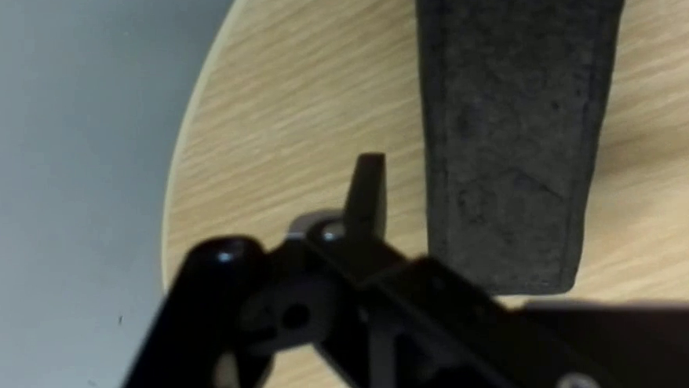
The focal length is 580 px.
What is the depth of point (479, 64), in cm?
14.7
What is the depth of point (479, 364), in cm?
7.5
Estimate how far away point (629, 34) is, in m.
0.167
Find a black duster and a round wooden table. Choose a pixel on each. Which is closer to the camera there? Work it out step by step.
Black duster: pixel (520, 84), depth ≈ 15.1 cm
Round wooden table: pixel (300, 117), depth ≈ 18.6 cm
Depths: 15.1 < 18.6
Closer: black duster
